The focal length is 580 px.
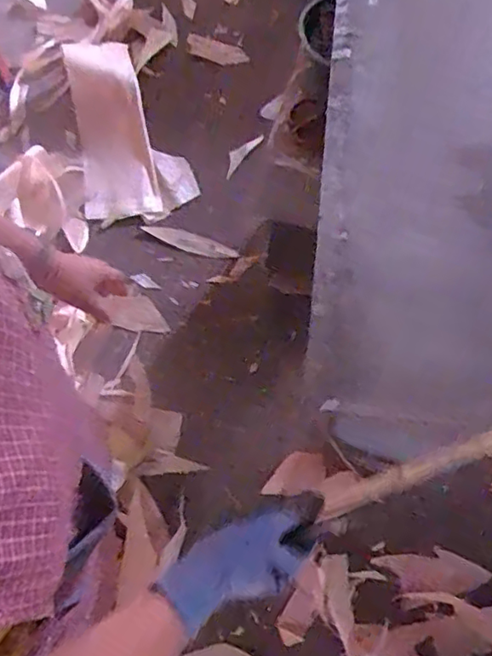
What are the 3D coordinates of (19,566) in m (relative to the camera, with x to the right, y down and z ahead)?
(-0.110, 0.116, 0.273)

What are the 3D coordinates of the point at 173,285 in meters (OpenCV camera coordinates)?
(-0.200, -0.115, 1.582)

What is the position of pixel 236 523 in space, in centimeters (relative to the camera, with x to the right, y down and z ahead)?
(-2.3, 46.7, 136.1)

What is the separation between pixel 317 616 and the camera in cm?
129.6

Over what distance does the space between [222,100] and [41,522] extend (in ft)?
5.739

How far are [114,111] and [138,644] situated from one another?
1468 mm

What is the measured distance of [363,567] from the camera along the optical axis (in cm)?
132.2

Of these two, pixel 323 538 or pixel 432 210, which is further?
pixel 323 538

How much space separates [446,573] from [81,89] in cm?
171.2

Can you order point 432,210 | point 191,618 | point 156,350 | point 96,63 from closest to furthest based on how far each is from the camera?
point 432,210
point 191,618
point 156,350
point 96,63

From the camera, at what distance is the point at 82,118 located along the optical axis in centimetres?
176.9

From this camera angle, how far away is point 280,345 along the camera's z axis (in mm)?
1519

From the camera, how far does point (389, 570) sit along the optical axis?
1321 mm

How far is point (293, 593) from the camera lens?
4.314 ft

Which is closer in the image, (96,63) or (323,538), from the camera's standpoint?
(323,538)

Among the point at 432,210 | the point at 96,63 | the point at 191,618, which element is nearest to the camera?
the point at 432,210

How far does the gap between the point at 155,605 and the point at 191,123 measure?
1398 mm

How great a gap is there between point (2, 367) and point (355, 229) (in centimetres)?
54.0

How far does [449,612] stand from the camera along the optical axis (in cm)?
127.4

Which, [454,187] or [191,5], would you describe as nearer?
[454,187]

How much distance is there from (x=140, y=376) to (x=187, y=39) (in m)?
1.154

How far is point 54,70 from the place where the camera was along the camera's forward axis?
1.837 meters

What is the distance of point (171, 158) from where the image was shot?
1725 millimetres
